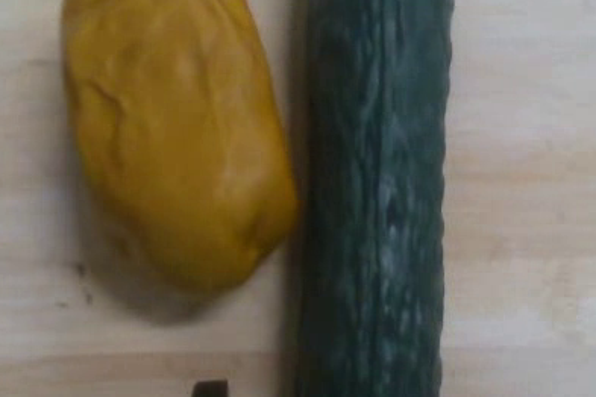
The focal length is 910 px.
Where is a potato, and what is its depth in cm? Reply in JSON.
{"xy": [173, 112], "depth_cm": 20.7}
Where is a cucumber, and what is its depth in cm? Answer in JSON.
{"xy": [370, 234], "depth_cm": 21.6}
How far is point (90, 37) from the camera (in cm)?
21.3
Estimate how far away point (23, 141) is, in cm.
26.4
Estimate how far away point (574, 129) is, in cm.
25.4
